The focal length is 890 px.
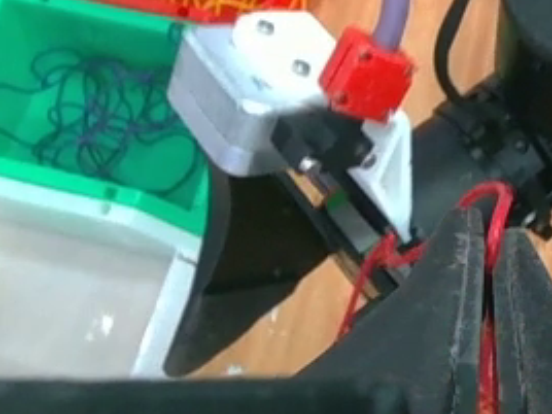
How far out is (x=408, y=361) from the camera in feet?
0.286

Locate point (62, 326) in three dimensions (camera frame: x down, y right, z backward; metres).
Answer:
(0.073, -0.128, -0.610)

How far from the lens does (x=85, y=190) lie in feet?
1.804

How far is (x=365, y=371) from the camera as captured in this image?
0.086 m

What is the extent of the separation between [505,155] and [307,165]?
93 millimetres

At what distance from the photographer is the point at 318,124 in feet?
0.797

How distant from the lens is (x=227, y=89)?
0.805ft

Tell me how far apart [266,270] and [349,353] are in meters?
0.276

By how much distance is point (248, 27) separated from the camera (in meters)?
0.260

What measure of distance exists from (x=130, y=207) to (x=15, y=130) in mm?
145

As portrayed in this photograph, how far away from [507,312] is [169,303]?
1.538 ft

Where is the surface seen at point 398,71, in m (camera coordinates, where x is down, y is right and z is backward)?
(-0.036, 0.033, -0.237)

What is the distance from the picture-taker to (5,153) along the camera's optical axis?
25.20 inches

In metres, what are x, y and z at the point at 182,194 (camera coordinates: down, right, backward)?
(-0.009, -0.058, -0.617)

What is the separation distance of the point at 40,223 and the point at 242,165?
1.239 feet

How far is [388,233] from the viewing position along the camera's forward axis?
0.913ft

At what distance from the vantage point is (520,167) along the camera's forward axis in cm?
30.1
